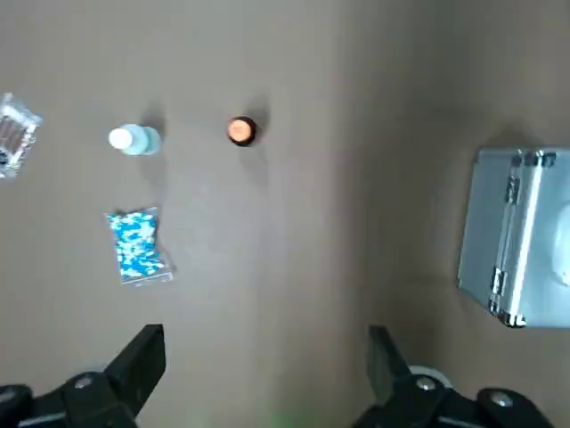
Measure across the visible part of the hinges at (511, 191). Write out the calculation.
True size ≈ 3.7 cm
Opposite edges: (510, 203), (514, 177)
Apparent size = √((514 − 510)² + (203 − 177)²) = 26 px
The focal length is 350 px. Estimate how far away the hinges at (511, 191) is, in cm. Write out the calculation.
Depth = focal length × true size / apparent size = 350 × 3.7 / 26 = 49.8 cm
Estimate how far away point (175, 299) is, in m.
0.638
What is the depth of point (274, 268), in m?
0.627
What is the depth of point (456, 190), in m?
0.599
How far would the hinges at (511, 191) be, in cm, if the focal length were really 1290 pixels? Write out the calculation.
Depth = focal length × true size / apparent size = 1290 × 3.7 / 26 = 183.6 cm
